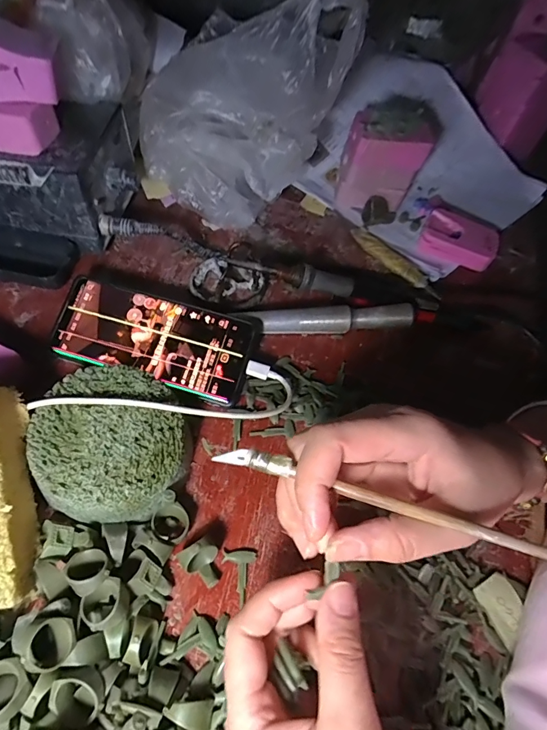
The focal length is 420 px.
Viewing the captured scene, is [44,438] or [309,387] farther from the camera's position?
[309,387]

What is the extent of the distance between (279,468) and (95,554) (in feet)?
0.437

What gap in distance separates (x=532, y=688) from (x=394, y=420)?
157 mm

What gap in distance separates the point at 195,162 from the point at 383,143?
0.593 ft

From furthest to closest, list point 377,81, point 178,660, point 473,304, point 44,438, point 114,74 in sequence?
point 377,81
point 473,304
point 114,74
point 44,438
point 178,660

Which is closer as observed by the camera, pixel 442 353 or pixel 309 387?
pixel 309 387

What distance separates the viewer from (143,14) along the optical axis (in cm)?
47.4

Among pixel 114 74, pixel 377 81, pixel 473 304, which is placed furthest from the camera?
pixel 377 81

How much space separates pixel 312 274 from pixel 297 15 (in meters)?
0.186

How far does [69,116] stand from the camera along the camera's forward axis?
37.1cm

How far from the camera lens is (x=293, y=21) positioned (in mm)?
341

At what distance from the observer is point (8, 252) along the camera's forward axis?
37.4cm

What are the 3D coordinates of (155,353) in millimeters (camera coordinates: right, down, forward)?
(-97, -8, 330)

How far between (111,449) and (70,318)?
14.0cm

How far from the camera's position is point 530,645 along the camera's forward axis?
9.12 inches

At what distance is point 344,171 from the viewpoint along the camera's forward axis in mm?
462

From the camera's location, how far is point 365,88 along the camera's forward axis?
1.735 feet

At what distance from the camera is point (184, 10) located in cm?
50.0

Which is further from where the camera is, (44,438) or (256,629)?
(44,438)

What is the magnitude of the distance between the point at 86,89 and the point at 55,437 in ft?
1.045

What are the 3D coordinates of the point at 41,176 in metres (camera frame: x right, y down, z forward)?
(-0.191, -0.152, 0.333)

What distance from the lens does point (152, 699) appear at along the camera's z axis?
198 millimetres

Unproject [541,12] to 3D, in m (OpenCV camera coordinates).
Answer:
(0.303, -0.403, 0.564)
